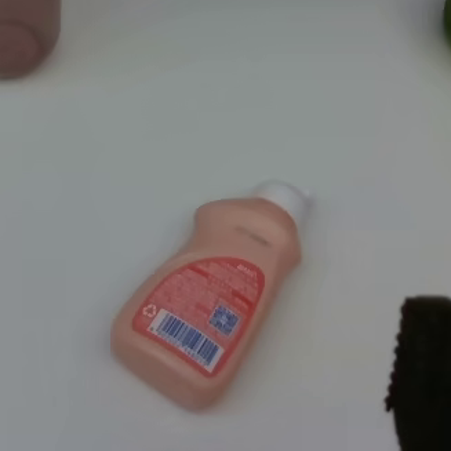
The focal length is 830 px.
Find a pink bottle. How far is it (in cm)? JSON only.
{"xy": [185, 330], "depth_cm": 35.4}
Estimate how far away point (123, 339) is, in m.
0.358
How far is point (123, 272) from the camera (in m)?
0.401
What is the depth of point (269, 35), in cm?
49.3
